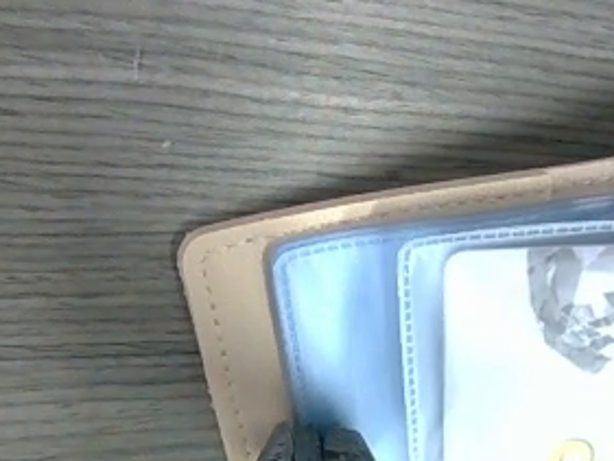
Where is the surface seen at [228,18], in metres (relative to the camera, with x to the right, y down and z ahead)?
(-0.011, -0.028, 0.121)

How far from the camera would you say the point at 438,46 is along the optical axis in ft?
0.44

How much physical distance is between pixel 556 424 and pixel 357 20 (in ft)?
0.23

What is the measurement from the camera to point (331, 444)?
0.12 meters

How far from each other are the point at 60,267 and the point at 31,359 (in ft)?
0.05

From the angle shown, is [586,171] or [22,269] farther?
[586,171]

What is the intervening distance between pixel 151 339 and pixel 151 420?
0.01 m

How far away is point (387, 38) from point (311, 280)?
3.8 centimetres

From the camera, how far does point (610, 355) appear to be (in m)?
0.13

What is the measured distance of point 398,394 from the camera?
0.14 m

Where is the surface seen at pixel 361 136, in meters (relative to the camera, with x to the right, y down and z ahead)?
(0.008, -0.014, 0.134)

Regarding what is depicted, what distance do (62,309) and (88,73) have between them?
0.113ft

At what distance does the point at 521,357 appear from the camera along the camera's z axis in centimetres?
13.4

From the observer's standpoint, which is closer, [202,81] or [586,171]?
[202,81]

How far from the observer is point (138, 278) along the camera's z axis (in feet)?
0.43

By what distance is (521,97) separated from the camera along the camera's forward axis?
142 mm

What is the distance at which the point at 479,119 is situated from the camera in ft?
0.46

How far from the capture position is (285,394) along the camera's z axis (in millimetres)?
142

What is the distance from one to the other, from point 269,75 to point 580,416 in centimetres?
7.3

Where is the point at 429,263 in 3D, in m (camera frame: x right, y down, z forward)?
(0.019, 0.005, 0.134)
